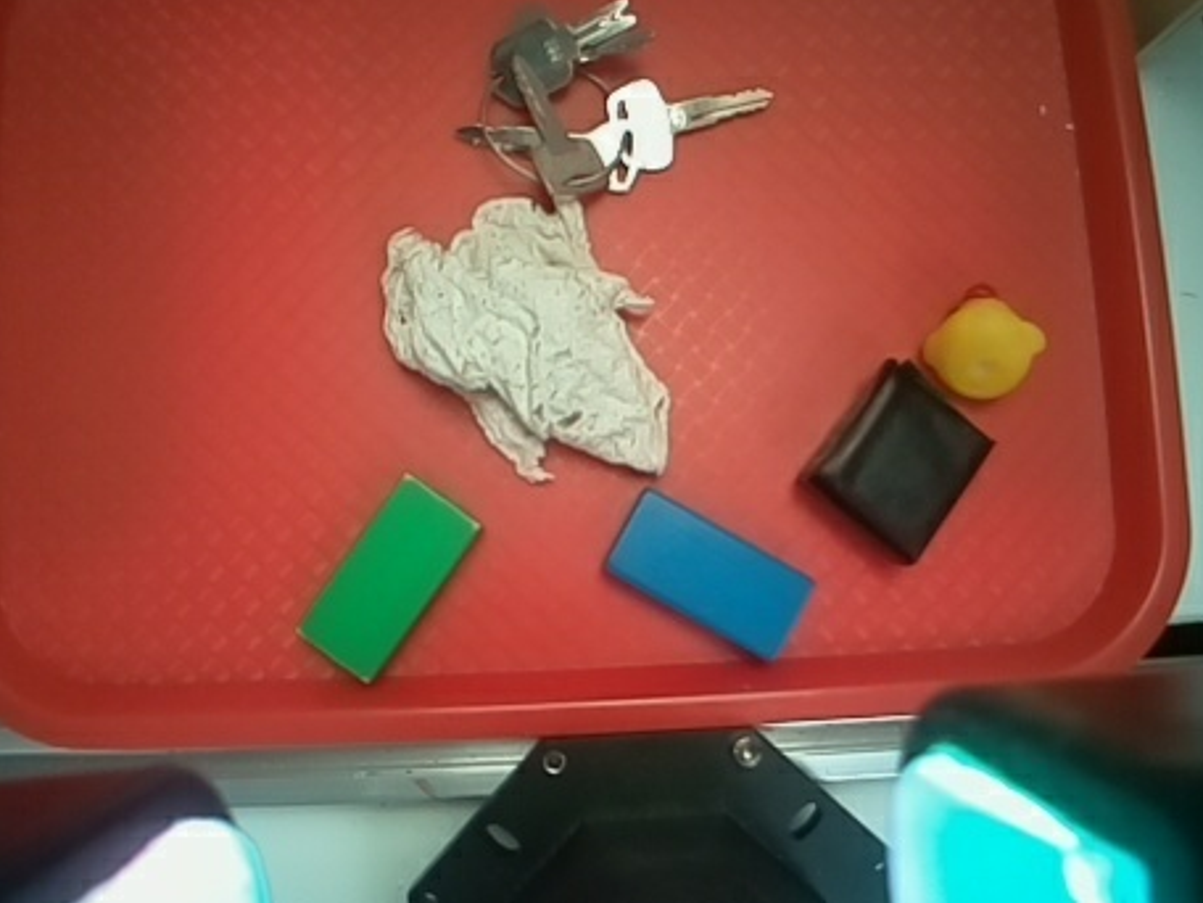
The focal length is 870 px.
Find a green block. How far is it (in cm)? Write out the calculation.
Pixel: (389, 579)
Endpoints: (332, 661), (447, 499)
Apparent span = sqrt((447 - 332)**2 + (661 - 499)**2) = 199 px
Physical span ~ 6.2 cm
Distance = focal length * physical span / apparent span = 870 * 6.2 / 199 = 27.1 cm
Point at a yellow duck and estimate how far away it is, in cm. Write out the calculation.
Pixel: (985, 349)
Endpoints: (945, 389), (1020, 314)
Apparent span = sqrt((1020 - 945)**2 + (389 - 314)**2) = 106 px
Physical span ~ 3.2 cm
Distance = focal length * physical span / apparent span = 870 * 3.2 / 106 = 26.3 cm
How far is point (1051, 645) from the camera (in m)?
0.283
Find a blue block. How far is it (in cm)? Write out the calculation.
Pixel: (705, 571)
Endpoints: (623, 526), (795, 625)
Apparent span = sqrt((795 - 623)**2 + (625 - 526)**2) = 198 px
Physical span ~ 6.2 cm
Distance = focal length * physical span / apparent span = 870 * 6.2 / 198 = 27.2 cm
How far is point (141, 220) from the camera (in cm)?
29.0
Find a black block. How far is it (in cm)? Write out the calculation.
Pixel: (898, 458)
Endpoints: (855, 522), (948, 401)
Apparent span = sqrt((948 - 855)**2 + (522 - 401)**2) = 153 px
Physical span ~ 4.9 cm
Distance = focal length * physical span / apparent span = 870 * 4.9 / 153 = 27.9 cm
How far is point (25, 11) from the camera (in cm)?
29.3
